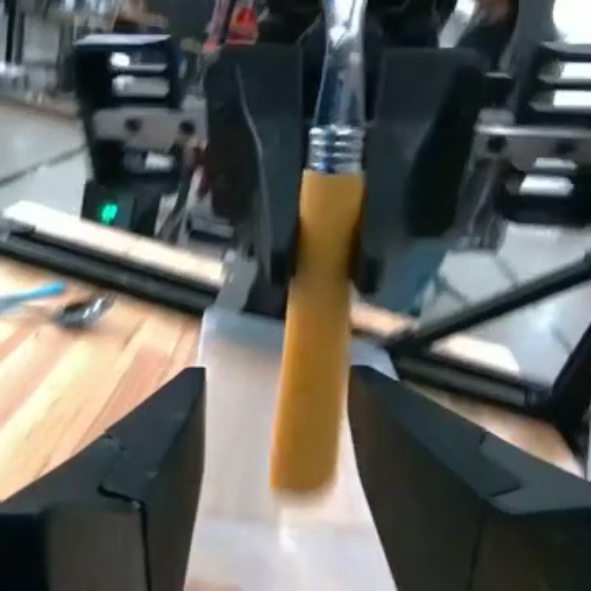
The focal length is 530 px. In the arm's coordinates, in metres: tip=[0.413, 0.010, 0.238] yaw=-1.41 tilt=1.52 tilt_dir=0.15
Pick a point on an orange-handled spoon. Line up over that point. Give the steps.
Orange-handled spoon: pixel (316, 312)
Going straight down, the gripper lands: below the picture
Error right in the picture ≈ 0.006 m
Error up in the picture ≈ 0.020 m
Picture right, in the arm's axes = (cos(yaw), sin(yaw)) = (cos(-1.41), sin(-1.41)) = (0.160, -0.987)
Picture up, in the arm's axes = (-sin(yaw), cos(yaw)) = (0.987, 0.160)
Move = error right × picture right + error up × picture up = 0.006 × (0.160, -0.987) + 0.020 × (0.987, 0.160) = (0.021, -0.003) m
New position = tip + move = (0.413, 0.010) + (0.021, -0.003) = (0.434, 0.007) m
Distance to move = √(0.021² + (-0.003)²) = 0.021 m
Already lined up (within 0.02 m)? 0.021 ≥ 0.02, so no
